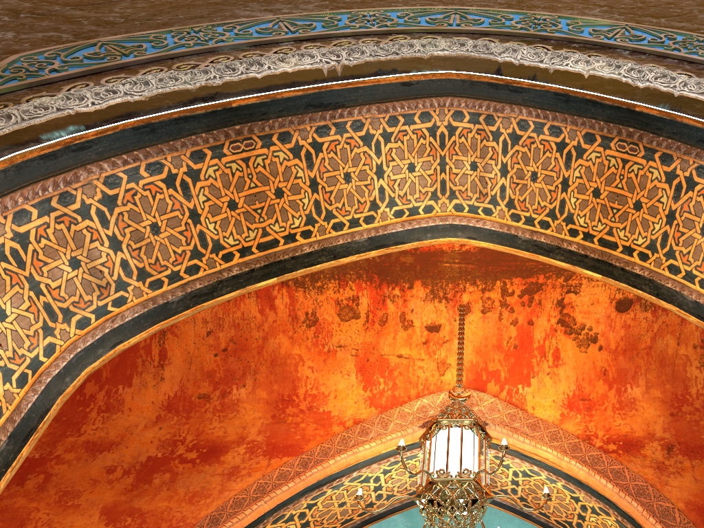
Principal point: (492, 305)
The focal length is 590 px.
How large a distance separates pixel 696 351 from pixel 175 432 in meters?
4.81

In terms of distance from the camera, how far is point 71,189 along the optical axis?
2615 mm

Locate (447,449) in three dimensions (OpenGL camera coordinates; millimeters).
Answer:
(-284, -942, -3831)

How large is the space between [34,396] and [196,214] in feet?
3.65

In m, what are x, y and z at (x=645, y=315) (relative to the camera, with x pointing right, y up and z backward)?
(1.44, -0.09, -5.54)

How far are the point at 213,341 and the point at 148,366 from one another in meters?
0.62

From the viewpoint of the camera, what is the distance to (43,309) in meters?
2.69

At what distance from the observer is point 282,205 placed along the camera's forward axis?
333 centimetres

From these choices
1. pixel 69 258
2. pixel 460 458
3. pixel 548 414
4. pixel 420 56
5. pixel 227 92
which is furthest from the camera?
pixel 548 414

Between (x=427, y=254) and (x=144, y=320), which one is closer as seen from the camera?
(x=144, y=320)

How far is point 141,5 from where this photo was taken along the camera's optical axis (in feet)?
13.3

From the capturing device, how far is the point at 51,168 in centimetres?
252

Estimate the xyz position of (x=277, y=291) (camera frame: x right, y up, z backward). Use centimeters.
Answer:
(-196, 13, -531)

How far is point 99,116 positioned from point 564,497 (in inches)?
175

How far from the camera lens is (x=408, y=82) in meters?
3.22

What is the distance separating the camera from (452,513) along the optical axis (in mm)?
3911

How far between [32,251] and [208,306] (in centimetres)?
95

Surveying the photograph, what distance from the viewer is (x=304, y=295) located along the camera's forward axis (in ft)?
17.5

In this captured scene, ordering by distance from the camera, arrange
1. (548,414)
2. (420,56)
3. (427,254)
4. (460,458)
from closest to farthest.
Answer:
(420,56)
(460,458)
(427,254)
(548,414)

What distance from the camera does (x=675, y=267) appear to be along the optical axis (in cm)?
334

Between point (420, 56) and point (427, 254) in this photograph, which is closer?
point (420, 56)

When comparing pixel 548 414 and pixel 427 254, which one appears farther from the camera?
pixel 548 414

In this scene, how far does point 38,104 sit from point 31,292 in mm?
820
